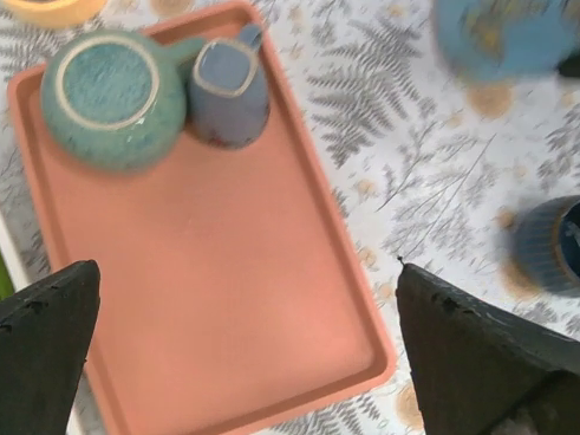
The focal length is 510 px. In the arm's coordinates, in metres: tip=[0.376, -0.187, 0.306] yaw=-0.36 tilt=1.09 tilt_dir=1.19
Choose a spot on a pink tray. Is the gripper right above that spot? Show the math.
Pink tray: at (240, 339)
Going straight down, the gripper lands at: (231, 304)
Offset right in the image ≈ 0.007 m
Offset up in the image ≈ -0.028 m
Image right, in the arm's axes = (cos(yaw), sin(yaw)) = (cos(-0.36), sin(-0.36)) = (0.936, -0.352)
Image up, in the arm's axes = (-sin(yaw), cos(yaw)) = (0.352, 0.936)
Move = offset right * image right + offset up * image up = 0.007 * (0.936, -0.352) + (-0.028) * (0.352, 0.936) = (-0.003, -0.029) m
Target = tip + move = (0.376, -0.187) + (-0.003, -0.029) = (0.373, -0.216) m
Length of the move = sqrt((-0.003)^2 + (-0.029)^2) = 0.029 m
Lined up (within 0.02 m)? 0.029 >= 0.02, so no
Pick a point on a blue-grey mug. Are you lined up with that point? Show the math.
Blue-grey mug: at (578, 235)
Going straight down, the gripper lands at: (231, 304)
Offset right in the image ≈ 0.311 m
Offset up in the image ≈ 0.063 m
Image right, in the arm's axes = (cos(yaw), sin(yaw)) = (cos(-0.36), sin(-0.36)) = (0.936, -0.352)
Image up, in the arm's axes = (-sin(yaw), cos(yaw)) = (0.352, 0.936)
Move = offset right * image right + offset up * image up = 0.311 * (0.936, -0.352) + 0.063 * (0.352, 0.936) = (0.313, -0.051) m
Target = tip + move = (0.376, -0.187) + (0.313, -0.051) = (0.689, -0.238) m
Length of the move = sqrt(0.313^2 + (-0.051)^2) = 0.317 m
Lined up (within 0.02 m)? 0.317 >= 0.02, so no
